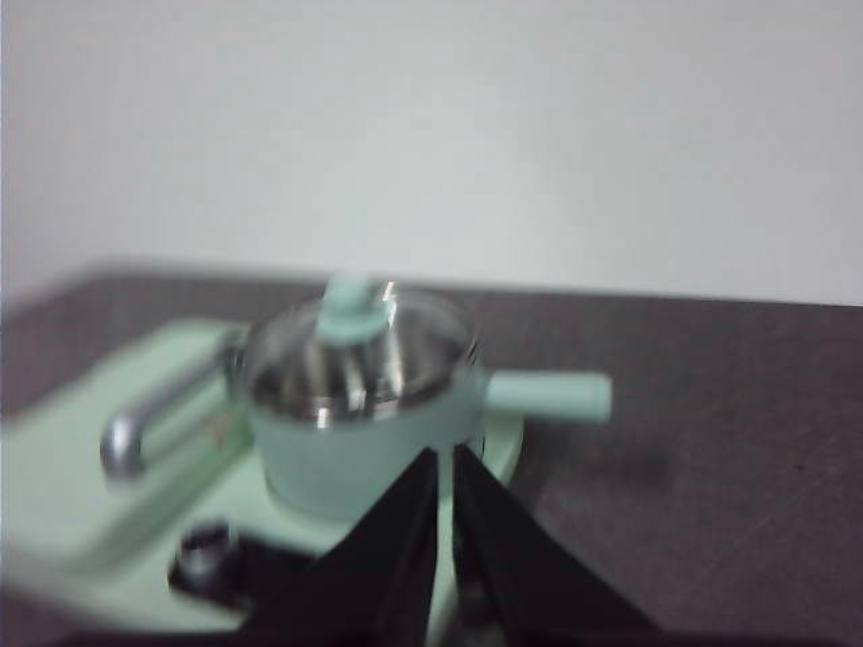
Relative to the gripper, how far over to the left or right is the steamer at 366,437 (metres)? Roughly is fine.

left 0.04 metres

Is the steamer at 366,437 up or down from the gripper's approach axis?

down

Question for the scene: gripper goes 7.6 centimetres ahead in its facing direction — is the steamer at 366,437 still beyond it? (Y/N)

Y

